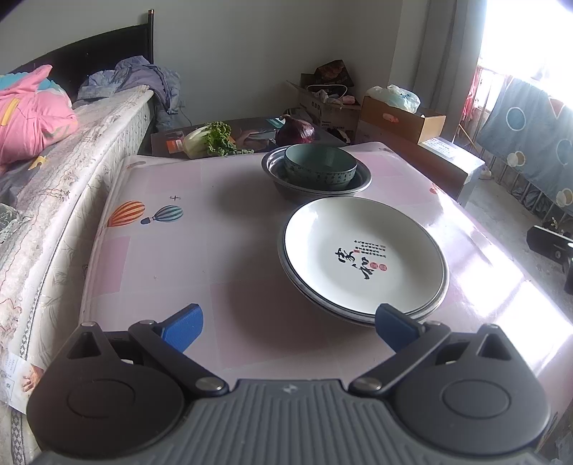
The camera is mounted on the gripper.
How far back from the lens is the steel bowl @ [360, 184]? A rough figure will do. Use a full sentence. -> The distance between the camera and the steel bowl @ [360, 184] comes out to 15 in.
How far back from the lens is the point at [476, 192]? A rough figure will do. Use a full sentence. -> The distance between the camera and the point at [476, 192] comes out to 66 in.
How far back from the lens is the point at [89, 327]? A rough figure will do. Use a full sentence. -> The distance between the camera and the point at [89, 327] comes out to 3 in.
